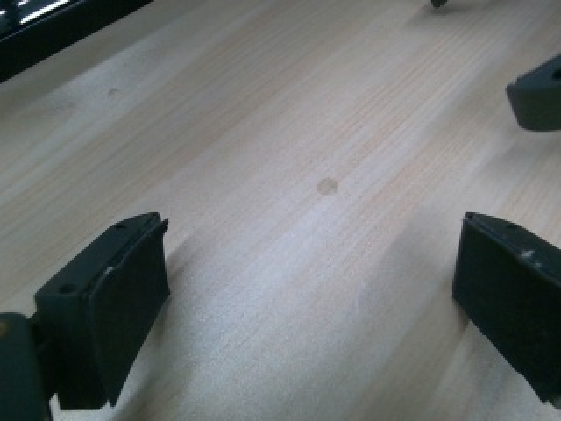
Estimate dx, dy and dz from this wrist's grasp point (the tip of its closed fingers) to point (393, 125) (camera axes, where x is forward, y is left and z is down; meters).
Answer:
(0.018, -0.031, -0.037)

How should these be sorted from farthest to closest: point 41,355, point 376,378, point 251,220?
point 251,220
point 376,378
point 41,355

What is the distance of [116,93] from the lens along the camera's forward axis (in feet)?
0.446

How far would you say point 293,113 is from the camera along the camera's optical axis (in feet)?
0.439

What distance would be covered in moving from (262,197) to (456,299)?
61mm

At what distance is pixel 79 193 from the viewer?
116 millimetres

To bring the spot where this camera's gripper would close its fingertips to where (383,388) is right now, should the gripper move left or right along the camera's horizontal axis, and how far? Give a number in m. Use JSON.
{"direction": "right", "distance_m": 0.017}

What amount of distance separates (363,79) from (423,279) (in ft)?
0.255

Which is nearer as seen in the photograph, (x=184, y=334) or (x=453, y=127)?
(x=184, y=334)

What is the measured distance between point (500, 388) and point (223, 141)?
104 mm

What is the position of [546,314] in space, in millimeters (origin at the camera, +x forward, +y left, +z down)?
(66, -46, 18)

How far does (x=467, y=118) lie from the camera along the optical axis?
0.134m

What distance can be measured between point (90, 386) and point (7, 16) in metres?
0.144

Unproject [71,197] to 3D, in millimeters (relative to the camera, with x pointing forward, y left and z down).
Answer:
(116, 65, -4)

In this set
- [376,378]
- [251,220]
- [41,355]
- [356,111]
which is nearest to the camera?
[41,355]

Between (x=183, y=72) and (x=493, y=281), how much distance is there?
0.122m

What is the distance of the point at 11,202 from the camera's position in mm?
114

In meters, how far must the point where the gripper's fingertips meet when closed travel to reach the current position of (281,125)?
0.041

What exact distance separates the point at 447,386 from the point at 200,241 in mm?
74

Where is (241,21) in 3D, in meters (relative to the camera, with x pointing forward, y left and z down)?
(0.157, 0.016, -0.078)

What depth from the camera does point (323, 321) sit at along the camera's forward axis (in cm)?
9.9

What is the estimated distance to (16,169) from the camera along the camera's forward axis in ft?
0.393

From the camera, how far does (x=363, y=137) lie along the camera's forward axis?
12.9cm

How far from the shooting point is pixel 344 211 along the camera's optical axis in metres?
0.115

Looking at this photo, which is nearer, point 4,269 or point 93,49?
point 4,269

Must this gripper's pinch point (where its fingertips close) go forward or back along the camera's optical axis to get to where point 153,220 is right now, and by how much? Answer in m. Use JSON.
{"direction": "back", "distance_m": 0.030}

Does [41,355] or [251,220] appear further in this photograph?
[251,220]
